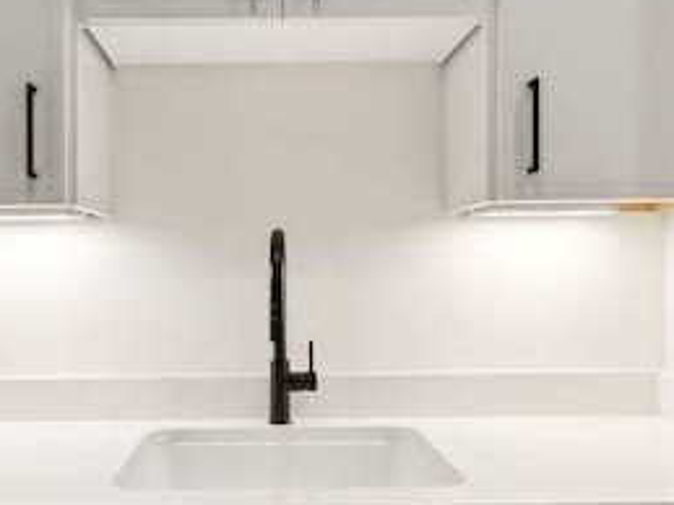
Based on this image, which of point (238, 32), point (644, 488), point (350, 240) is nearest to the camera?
point (644, 488)

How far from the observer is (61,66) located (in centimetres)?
158

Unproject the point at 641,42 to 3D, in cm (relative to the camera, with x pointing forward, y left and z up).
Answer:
(167, -53, 37)

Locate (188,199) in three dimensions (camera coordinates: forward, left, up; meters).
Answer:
(1.99, 0.33, 0.12)

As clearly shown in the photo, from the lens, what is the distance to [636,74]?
1667 millimetres

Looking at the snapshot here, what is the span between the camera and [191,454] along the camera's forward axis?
187 cm

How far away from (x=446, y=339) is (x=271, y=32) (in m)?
0.78

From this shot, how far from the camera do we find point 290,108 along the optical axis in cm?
202

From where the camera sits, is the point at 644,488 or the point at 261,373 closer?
the point at 644,488

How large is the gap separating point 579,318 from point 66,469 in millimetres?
1175

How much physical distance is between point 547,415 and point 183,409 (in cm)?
80

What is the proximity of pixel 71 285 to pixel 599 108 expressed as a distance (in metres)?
1.14

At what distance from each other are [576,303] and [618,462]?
0.55 metres

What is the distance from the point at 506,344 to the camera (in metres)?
2.06

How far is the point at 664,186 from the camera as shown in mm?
1673

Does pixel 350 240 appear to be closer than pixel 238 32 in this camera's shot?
No

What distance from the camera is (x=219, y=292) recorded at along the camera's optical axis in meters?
2.00

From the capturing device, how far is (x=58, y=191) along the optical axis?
5.18 ft

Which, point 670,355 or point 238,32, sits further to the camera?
point 670,355

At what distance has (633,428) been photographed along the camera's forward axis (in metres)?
1.93

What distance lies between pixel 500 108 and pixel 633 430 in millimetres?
735

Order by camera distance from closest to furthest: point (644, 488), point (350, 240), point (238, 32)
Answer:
point (644, 488)
point (238, 32)
point (350, 240)

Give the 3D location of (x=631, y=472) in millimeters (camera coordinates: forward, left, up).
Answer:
(1508, -473, -358)
